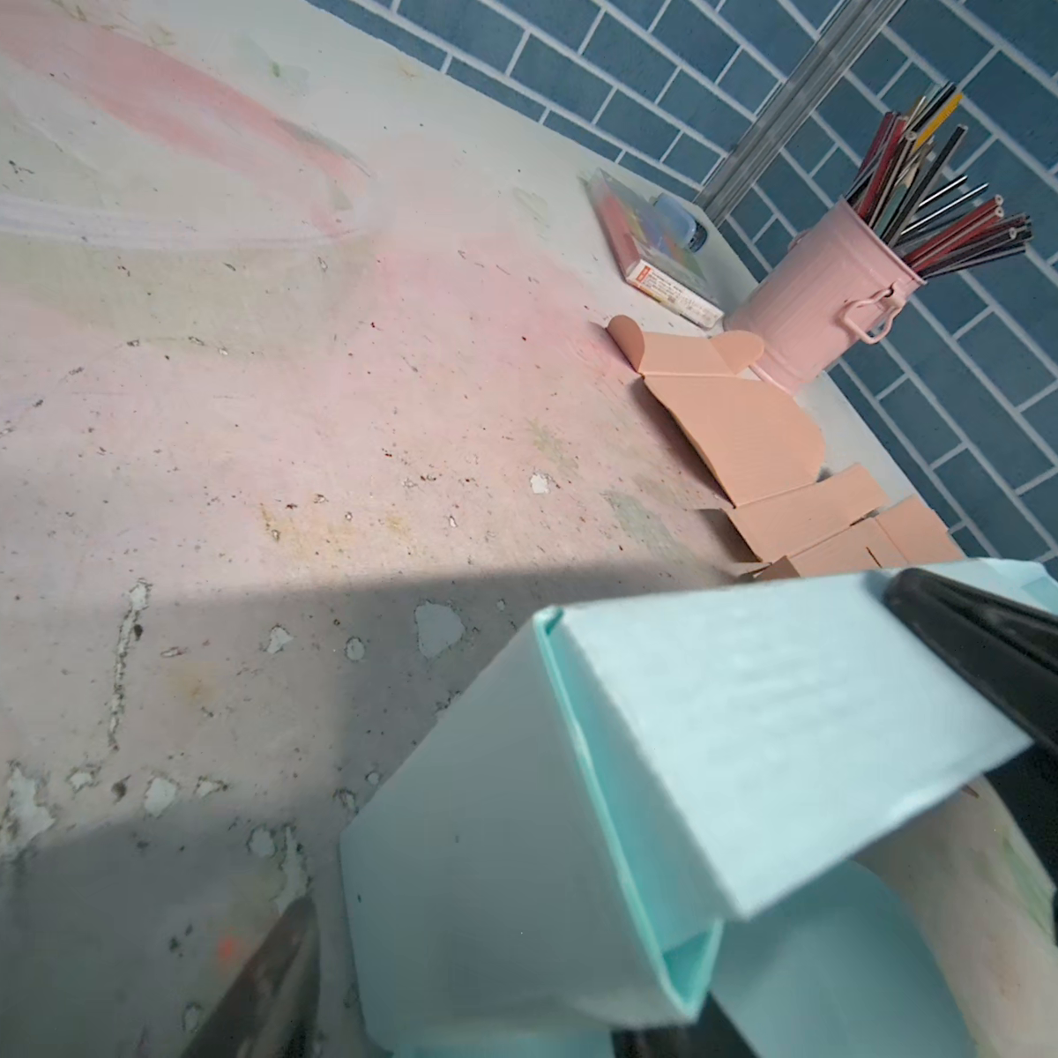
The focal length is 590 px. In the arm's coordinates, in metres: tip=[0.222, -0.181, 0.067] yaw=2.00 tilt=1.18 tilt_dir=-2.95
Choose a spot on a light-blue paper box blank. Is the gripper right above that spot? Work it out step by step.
Light-blue paper box blank: at (677, 747)
Where the gripper would land: (452, 922)
Offset right in the image ≈ 0.004 m
Offset up in the image ≈ 0.011 m
Image right, in the arm's axes = (cos(yaw), sin(yaw)) = (cos(2.00), sin(2.00)) = (-0.416, 0.909)
Image up, in the arm's axes = (-sin(yaw), cos(yaw)) = (-0.909, -0.416)
Move = offset right × image right + offset up × image up = 0.004 × (-0.416, 0.909) + 0.011 × (-0.909, -0.416) = (-0.012, -0.001) m
Goal = tip + move = (0.222, -0.181) + (-0.012, -0.001) = (0.210, -0.182) m
Length of the move = √((-0.012)² + (-0.001)²) = 0.012 m
Lined up (within 0.02 m)? 0.012 < 0.02, so yes
